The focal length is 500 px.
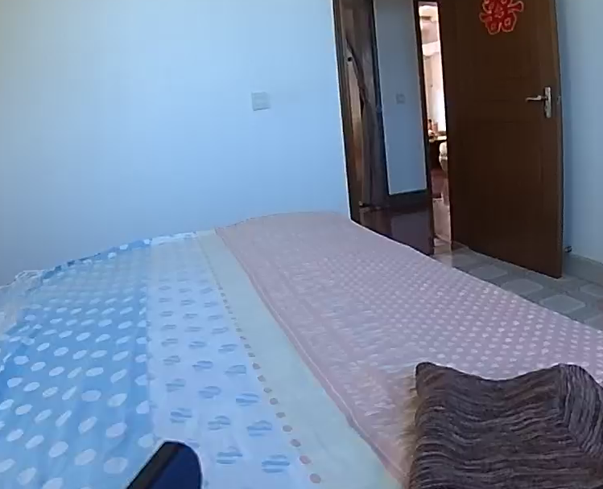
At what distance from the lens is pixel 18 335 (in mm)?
929

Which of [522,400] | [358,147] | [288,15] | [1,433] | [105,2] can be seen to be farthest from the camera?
[358,147]

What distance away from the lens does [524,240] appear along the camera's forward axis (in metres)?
2.55

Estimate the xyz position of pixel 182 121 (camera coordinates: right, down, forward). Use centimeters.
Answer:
(-61.6, -62.2, 240.2)

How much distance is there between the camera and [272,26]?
7.957 feet

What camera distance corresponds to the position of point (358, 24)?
4151mm

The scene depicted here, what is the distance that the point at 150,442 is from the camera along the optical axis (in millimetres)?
532

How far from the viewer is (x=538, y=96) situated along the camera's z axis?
2.22m

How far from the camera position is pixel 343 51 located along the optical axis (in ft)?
8.40

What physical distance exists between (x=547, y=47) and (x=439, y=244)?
170.4 centimetres

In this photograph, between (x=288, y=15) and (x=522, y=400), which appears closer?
(x=522, y=400)

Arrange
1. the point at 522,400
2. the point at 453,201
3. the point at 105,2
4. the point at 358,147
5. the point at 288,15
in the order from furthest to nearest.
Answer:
the point at 358,147 → the point at 453,201 → the point at 288,15 → the point at 105,2 → the point at 522,400

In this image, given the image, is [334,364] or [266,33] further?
[266,33]

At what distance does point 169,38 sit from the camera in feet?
7.52

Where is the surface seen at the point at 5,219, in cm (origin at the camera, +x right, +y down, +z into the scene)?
(-153.1, -17.0, 219.6)

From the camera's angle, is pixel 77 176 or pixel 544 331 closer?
pixel 544 331

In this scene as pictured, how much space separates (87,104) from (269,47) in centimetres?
96.7

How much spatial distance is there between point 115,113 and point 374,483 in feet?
7.58

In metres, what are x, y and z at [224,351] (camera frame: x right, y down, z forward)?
(-0.121, 0.160, 0.733)

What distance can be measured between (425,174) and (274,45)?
2589mm

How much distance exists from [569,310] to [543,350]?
1636mm

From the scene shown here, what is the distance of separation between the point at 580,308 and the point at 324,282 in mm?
1555

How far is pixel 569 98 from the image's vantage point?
213.7cm
